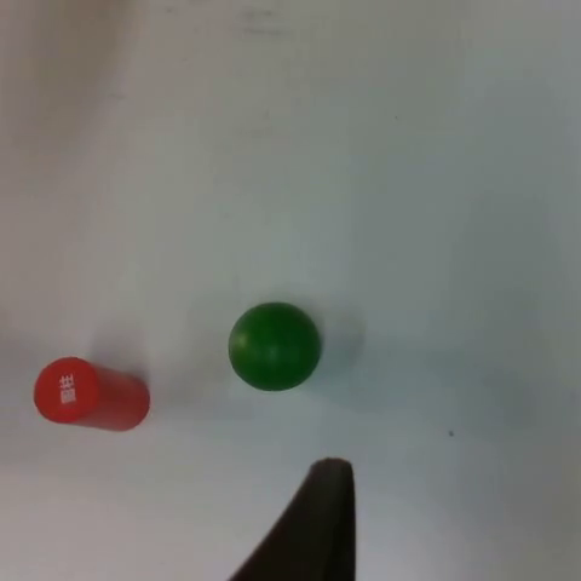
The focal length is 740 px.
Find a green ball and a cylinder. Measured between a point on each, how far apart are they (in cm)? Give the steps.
Green ball: at (275, 346), depth ≈ 34.2 cm
Cylinder: at (91, 392), depth ≈ 31.9 cm
Gap across the image ≈ 7.7 cm
Depth gap = 34.2 − 31.9 = 2.3 cm
Straight-line distance = √(gap across the image² + depth gap²) = √(7.7² + 2.3²) = 8.0 cm
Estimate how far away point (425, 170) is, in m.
0.40
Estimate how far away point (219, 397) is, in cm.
37.5
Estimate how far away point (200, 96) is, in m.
0.42
